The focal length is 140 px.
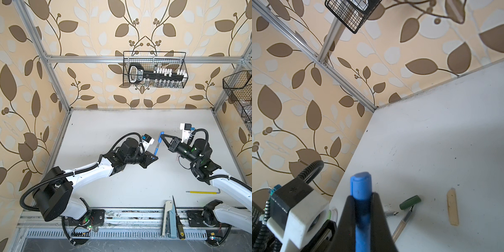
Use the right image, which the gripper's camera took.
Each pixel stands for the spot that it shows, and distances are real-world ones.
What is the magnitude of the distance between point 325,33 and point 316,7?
9.5cm

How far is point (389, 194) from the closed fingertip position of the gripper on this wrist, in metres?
0.368

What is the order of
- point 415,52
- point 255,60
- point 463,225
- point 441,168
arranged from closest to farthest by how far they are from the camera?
point 463,225
point 441,168
point 415,52
point 255,60

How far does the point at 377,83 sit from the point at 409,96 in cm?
17.6

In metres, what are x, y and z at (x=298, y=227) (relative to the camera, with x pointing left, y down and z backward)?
(0.065, 0.077, -0.109)

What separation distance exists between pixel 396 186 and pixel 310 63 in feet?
2.391

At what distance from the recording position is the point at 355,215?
87 mm

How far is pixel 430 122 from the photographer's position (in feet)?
1.562

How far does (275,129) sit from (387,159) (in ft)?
1.763

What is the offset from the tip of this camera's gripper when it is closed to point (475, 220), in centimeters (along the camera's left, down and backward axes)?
(-17.6, 10.4, -17.2)

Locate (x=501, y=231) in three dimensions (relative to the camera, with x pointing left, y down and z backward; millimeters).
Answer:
(-183, 148, -239)

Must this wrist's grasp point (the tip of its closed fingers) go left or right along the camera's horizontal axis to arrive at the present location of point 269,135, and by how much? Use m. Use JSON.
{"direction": "left", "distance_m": 0.491}

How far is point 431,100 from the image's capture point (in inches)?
21.00

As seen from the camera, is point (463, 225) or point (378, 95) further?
point (378, 95)

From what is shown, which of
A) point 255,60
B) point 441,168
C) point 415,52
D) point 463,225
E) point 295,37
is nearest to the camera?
point 463,225

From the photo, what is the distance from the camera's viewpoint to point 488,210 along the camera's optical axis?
26.2cm

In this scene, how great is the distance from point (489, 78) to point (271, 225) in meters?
0.527

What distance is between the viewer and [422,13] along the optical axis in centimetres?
41.7

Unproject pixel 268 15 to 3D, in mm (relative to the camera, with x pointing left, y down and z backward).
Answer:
(541, -515, -627)

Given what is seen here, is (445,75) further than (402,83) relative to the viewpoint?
No

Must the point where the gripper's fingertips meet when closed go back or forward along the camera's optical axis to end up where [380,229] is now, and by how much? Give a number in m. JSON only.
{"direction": "back", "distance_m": 0.028}

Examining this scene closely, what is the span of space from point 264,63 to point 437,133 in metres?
0.799

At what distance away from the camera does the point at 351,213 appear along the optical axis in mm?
76

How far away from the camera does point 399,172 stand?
450mm

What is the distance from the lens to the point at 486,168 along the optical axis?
0.298m

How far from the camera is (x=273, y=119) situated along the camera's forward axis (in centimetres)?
61.7

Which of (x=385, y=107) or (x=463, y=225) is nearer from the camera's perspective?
(x=463, y=225)
